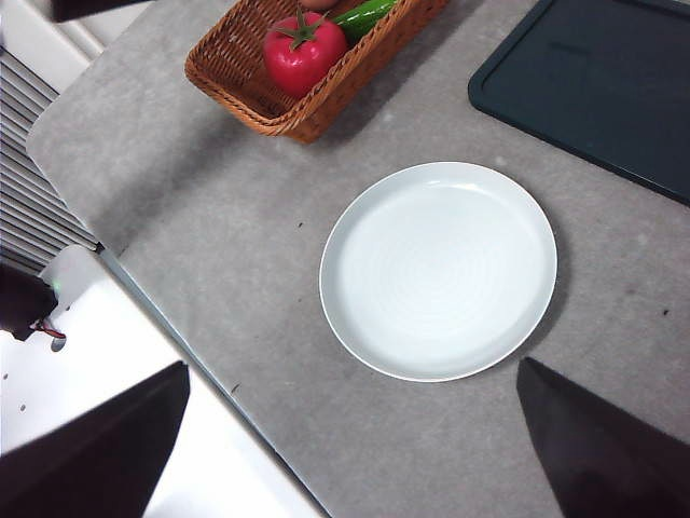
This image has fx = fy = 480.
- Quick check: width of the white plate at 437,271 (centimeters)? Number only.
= 18.5
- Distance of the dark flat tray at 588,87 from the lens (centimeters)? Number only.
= 41.0
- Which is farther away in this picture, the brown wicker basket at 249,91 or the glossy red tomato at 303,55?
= brown wicker basket
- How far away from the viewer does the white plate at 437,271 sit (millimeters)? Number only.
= 391
